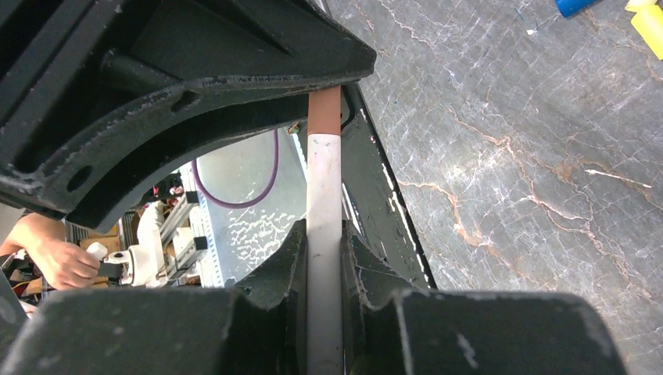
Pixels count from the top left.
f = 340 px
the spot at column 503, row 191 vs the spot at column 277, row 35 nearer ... The spot at column 277, row 35
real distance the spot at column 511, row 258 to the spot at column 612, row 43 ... 6.3 in
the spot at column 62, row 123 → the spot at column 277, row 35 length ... 2.8 in
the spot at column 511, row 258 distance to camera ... 10.3 in
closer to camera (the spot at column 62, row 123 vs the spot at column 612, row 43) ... The spot at column 62, row 123
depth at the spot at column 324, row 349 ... 4.1 in
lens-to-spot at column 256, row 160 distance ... 21.7 in
